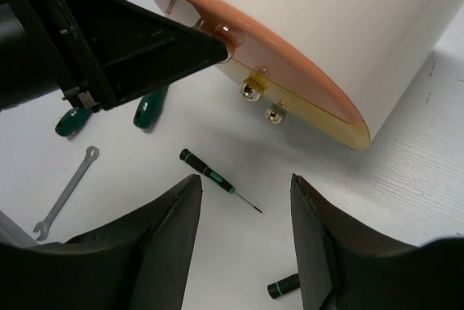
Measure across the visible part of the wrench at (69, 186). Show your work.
Actual span ≈ 19.0 cm
Edges: (36, 239), (95, 146)
Span in pixels = √((95 - 36)² + (239 - 146)²) = 110 px
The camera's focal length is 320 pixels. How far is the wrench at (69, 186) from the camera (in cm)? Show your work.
Depth = focal length × actual span / span in pixels = 320 × 19.0 / 110 = 55.3 cm
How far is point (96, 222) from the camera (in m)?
0.505
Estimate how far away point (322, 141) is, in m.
0.403
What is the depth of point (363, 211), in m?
0.367
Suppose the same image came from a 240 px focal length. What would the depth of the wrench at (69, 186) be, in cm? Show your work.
Depth = focal length × actual span / span in pixels = 240 × 19.0 / 110 = 41.5 cm
